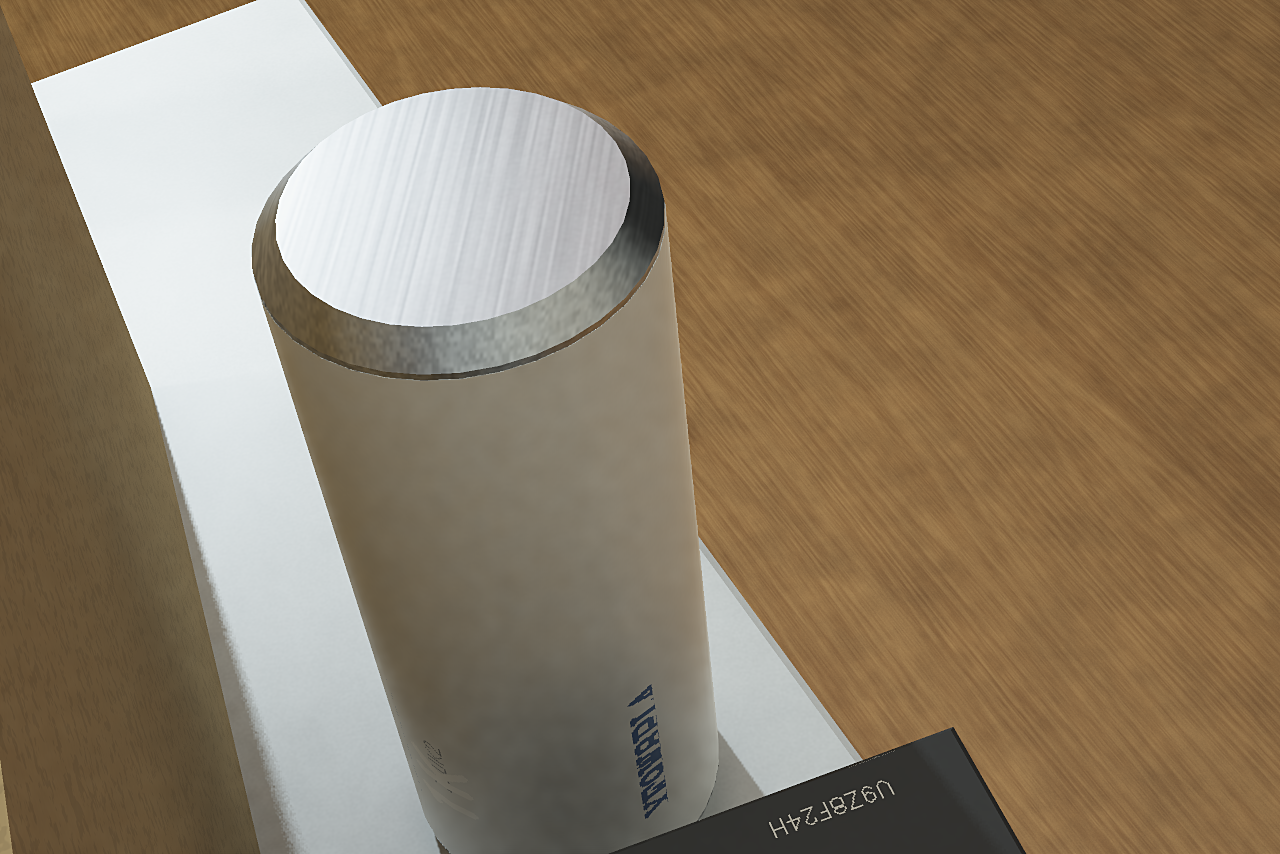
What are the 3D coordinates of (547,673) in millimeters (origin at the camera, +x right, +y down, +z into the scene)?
(-13, 35, 278)

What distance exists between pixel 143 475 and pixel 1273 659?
111.9cm

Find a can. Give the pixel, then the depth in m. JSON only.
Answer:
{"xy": [505, 459], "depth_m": 0.244}

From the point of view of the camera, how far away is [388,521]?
0.257m

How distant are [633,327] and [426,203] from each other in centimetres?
3.1

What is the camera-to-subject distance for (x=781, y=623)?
1.377 meters

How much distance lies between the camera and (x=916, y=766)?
256 millimetres

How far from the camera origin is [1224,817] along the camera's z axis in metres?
1.247

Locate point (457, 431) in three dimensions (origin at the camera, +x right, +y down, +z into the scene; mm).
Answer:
(-22, 1, 239)

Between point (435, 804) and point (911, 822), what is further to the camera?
point (435, 804)

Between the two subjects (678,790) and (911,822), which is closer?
(911,822)

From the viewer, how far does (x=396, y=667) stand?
11.39 inches

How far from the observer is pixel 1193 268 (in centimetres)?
157.7

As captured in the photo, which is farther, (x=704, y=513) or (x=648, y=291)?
(x=704, y=513)

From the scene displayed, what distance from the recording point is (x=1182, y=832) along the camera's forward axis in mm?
1242

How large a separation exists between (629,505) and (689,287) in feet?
4.450

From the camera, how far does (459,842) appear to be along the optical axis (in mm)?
323

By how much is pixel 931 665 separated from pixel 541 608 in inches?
43.53
